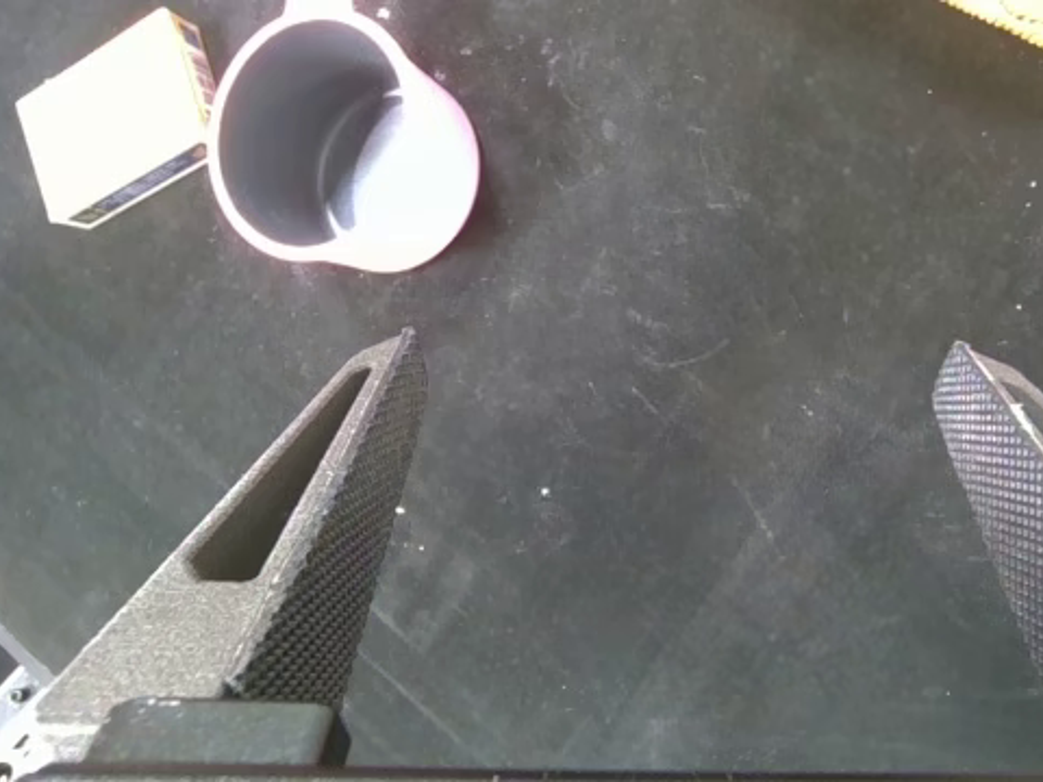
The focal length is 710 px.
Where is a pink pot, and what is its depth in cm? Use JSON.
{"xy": [346, 150], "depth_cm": 30.3}
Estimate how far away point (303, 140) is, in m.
0.29
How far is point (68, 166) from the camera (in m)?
0.32
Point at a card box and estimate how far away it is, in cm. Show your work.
Location: (116, 116)
Endpoints: (84, 57), (158, 190)
Size in pixels = sqrt((158 - 84)^2 + (190 - 57)^2) = 152 px
Actual size: about 6.7 cm
Distance = focal length * actual size / size in pixels = 710 * 6.7 / 152 = 31.3 cm
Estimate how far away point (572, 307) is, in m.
0.28
